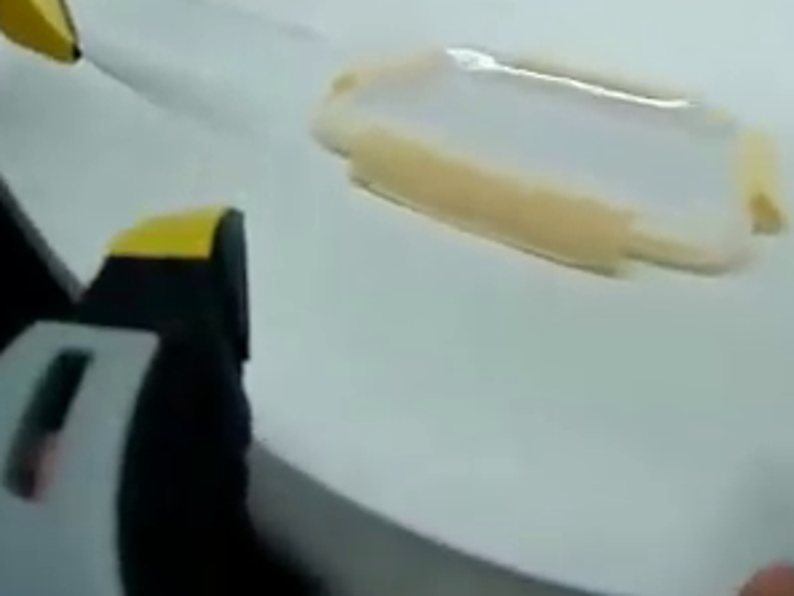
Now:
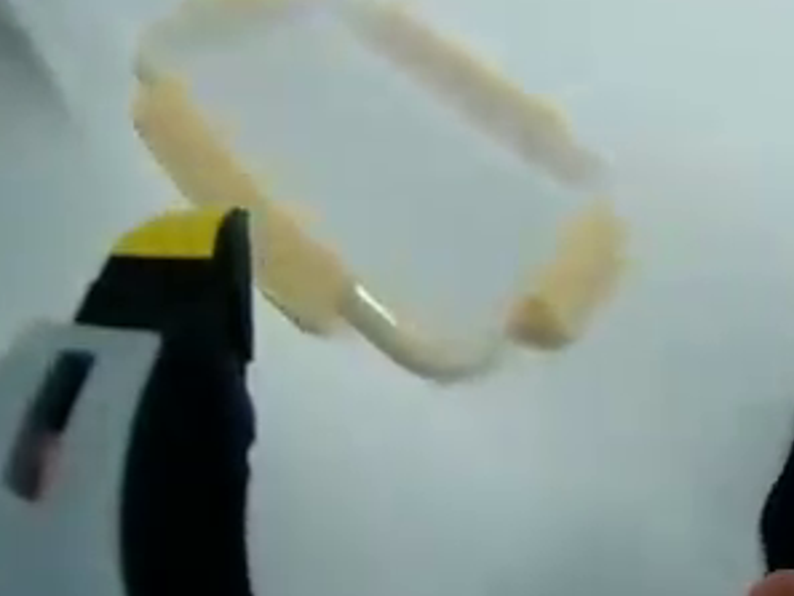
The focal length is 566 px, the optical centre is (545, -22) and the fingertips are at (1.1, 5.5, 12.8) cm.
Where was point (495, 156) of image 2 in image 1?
[660, 132]
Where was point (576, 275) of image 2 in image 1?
[767, 183]
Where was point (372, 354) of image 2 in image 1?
[663, 270]
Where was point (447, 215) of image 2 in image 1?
[653, 172]
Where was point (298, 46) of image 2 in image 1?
[465, 91]
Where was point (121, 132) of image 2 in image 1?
[349, 191]
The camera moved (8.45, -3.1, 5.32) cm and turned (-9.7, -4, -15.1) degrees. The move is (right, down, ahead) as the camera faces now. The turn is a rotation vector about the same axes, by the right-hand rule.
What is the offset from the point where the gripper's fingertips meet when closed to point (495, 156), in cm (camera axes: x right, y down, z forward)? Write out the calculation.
Match in image 1: (660, 132)
Lens distortion: small
Without the rotation = (660, 132) rotated by (9.7, 4, 15.1) degrees = (666, 64)
Disparity in x = 666 - 495 = 171 px
Pixels from centre = 666 - 545 = 121 px
Depth = (focal length * move right - pixels from centre * move ahead) / disparity = (566 * 8.45 - 121 * 5.32) / 171 = (4782.7 - 643.72) / 171 = 4138.98 / 171 = 24.2 cm
Right of the camera: about -2.2 cm
Down from the camera: about 7.9 cm
From the fingertips = (right, down, depth) - fingertips = (-2.2, 7.9, 24.2) - (1.1, 5.5, 12.8) = (-3.3, 2.4, 11.4) cm
Between the fingers? no
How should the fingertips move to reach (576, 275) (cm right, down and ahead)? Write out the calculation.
Match in image 1: (767, 183)
Lens distortion: too large to triangulate
Depth: about 19.3 cm
Right of the camera: about 1.2 cm
Down from the camera: about 11.3 cm
From the fingertips = (right, down, depth) - fingertips = (1.2, 11.3, 19.3) - (1.1, 5.5, 12.8) = (0.1, 5.8, 6.5) cm
Between the fingers? no
